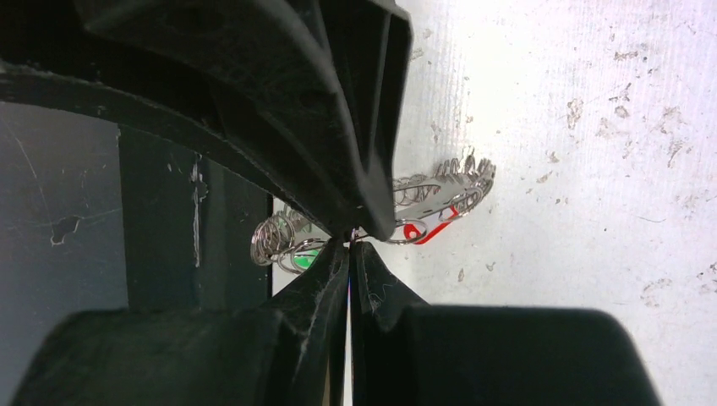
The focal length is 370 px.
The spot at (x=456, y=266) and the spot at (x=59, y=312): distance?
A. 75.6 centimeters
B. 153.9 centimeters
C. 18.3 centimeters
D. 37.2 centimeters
D
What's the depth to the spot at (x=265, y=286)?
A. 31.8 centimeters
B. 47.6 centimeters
A
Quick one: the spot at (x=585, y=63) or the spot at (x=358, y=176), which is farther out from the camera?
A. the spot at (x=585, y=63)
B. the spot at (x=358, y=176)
A
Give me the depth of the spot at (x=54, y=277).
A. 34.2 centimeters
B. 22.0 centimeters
A
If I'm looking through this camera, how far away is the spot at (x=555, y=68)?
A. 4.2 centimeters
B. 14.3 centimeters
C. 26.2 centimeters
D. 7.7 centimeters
C
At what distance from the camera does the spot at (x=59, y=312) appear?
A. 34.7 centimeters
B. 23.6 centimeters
A
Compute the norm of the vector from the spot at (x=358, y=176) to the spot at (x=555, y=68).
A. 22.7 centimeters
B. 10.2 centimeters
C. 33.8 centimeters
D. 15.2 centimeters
A
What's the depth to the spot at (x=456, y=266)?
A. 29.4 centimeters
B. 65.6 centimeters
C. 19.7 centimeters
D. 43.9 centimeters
A
